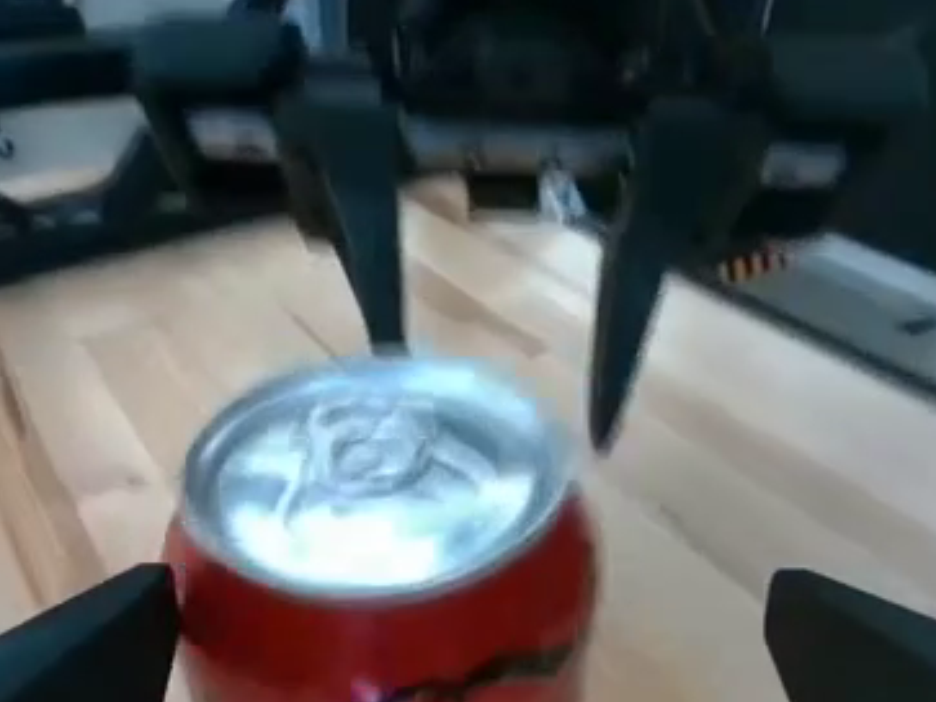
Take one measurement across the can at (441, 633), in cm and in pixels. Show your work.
True size ≈ 5.2 cm
Edge pixels: (181, 633), (589, 633)
Size in pixels = 589 - 181 = 408 px
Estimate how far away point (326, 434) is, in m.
0.113
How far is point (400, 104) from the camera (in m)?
0.210
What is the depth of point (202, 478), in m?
0.110
